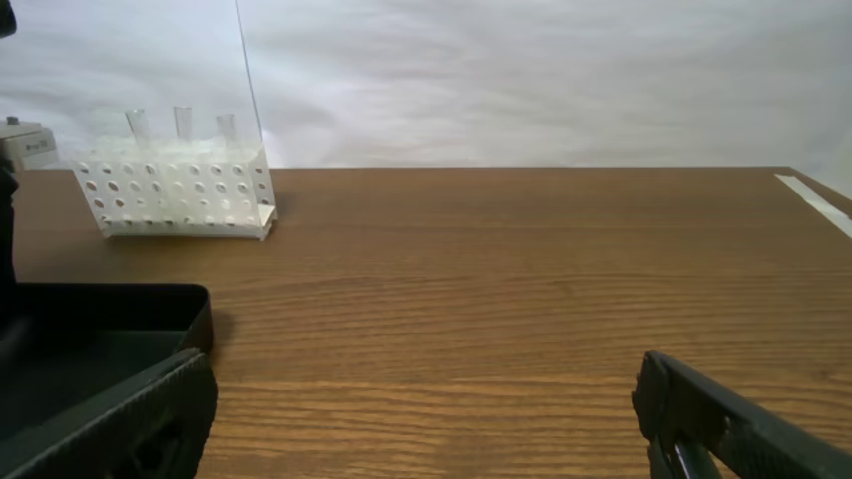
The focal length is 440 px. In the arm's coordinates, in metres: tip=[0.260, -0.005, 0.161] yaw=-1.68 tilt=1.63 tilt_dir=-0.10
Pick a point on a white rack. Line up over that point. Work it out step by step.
White rack: at (175, 198)
Where the gripper would land: below the picture
Error right in the picture: about -0.286 m
Error up in the picture: about 0.325 m
Picture right, in the arm's axes = (cos(yaw), sin(yaw)) = (cos(-1.68), sin(-1.68)) = (-0.109, -0.994)
Picture up, in the arm's axes = (-sin(yaw), cos(yaw)) = (0.994, -0.109)
Move = error right * picture right + error up * picture up = -0.286 * (-0.109, -0.994) + 0.325 * (0.994, -0.109) = (0.354, 0.249) m
New position = tip + move = (0.260, -0.005) + (0.354, 0.249) = (0.614, 0.244) m
Distance to move = sqrt(0.354^2 + 0.249^2) = 0.433 m
Lined up already (within 0.02 m)? 0.433 >= 0.02, so no
